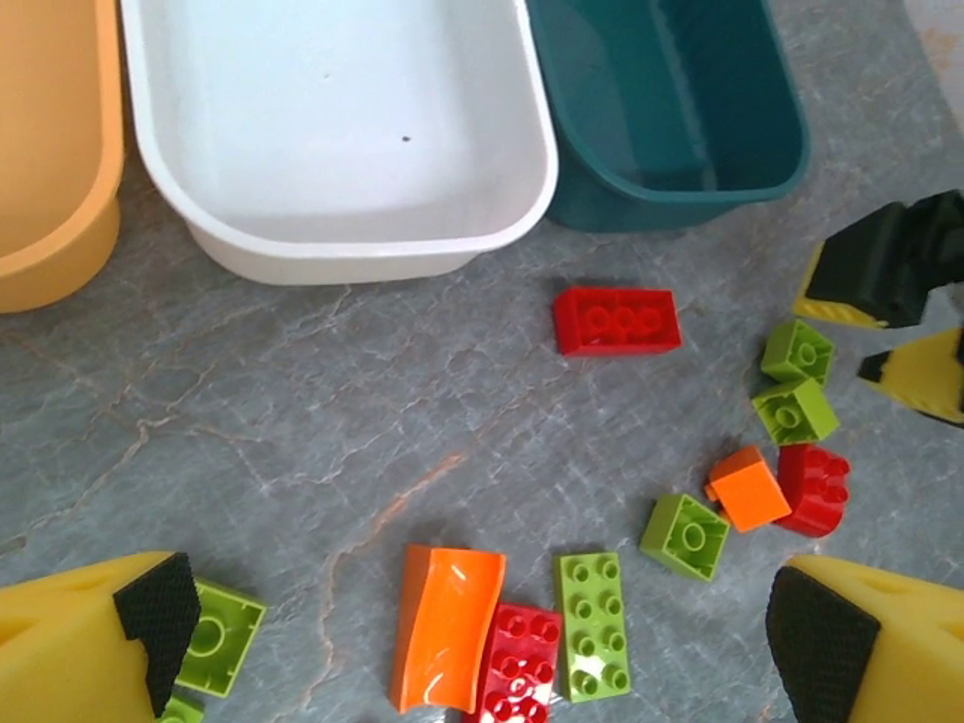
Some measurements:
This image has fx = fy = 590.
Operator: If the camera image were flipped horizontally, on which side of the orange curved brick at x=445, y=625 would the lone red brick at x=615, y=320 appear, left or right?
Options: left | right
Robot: left
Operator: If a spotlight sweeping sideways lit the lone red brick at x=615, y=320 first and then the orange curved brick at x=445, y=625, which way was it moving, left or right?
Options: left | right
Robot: left
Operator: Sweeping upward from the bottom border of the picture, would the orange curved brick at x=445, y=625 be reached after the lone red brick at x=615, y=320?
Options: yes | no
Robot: no
